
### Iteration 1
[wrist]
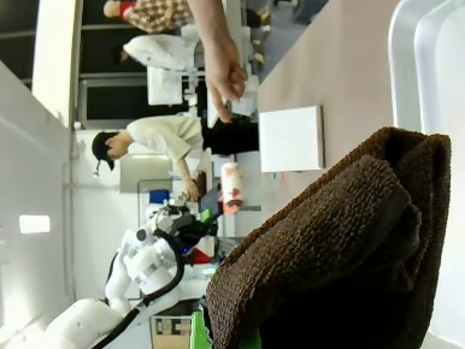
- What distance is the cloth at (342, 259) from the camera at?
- The distance from the camera to the cloth at (342, 259) is 0.12 m.
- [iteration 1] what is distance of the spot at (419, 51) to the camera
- The estimated depth of the spot at (419, 51) from the camera is 0.43 m.
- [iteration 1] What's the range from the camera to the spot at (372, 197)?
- The distance between the lens and the spot at (372, 197) is 0.12 m.

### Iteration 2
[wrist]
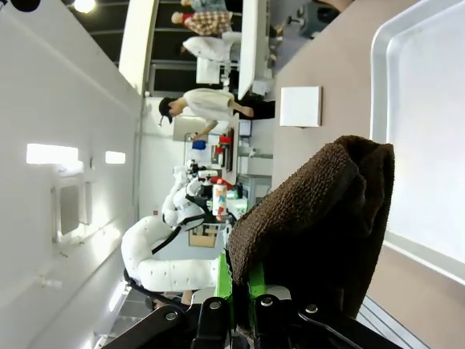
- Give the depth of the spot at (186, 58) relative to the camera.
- By my estimate, the spot at (186, 58) is 5.88 m from the camera.
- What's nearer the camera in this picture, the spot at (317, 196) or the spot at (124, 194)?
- In this photo, of the spot at (317, 196) and the spot at (124, 194), the one closer to the camera is the spot at (317, 196).
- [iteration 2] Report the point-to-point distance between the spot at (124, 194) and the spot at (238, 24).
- The spot at (124, 194) and the spot at (238, 24) are 3.48 m apart.

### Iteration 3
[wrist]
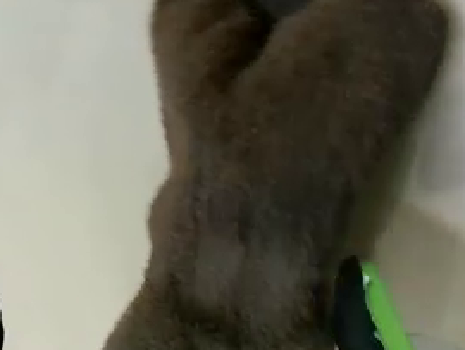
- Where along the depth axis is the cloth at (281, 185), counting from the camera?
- Relative to the camera, the cloth at (281, 185) sits at a depth of 0.16 m.
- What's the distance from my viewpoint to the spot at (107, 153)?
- Looking through the camera, the spot at (107, 153) is about 0.25 m away.
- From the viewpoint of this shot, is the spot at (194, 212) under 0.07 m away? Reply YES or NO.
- NO
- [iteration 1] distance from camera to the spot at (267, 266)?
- Looking through the camera, the spot at (267, 266) is about 0.12 m away.
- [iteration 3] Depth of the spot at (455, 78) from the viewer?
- The estimated depth of the spot at (455, 78) from the camera is 0.17 m.
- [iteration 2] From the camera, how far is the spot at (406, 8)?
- The distance from the camera to the spot at (406, 8) is 0.37 m.
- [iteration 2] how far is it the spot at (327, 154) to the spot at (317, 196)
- Taking depth into account, the spot at (327, 154) and the spot at (317, 196) are 0.02 m apart.
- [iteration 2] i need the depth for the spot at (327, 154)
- From the lens, the spot at (327, 154) is about 0.13 m away.
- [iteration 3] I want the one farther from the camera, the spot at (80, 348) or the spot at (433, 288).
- Seen from the camera, of the spot at (80, 348) and the spot at (433, 288) the further one is the spot at (80, 348).
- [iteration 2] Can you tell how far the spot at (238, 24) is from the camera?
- Measured from the camera, the spot at (238, 24) is 4.14 m away.
